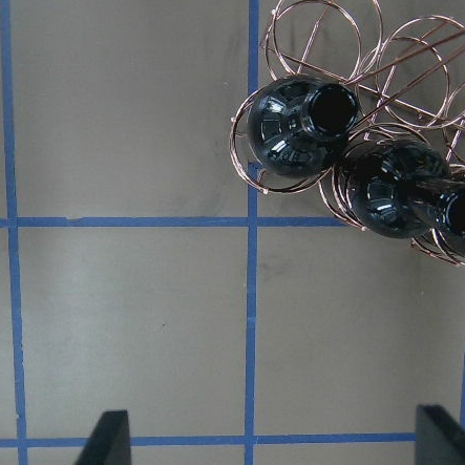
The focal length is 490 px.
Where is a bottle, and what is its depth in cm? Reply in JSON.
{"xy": [301, 117], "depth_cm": 25.1}
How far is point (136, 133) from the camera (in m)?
0.49
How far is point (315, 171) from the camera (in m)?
0.34
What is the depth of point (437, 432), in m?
0.13
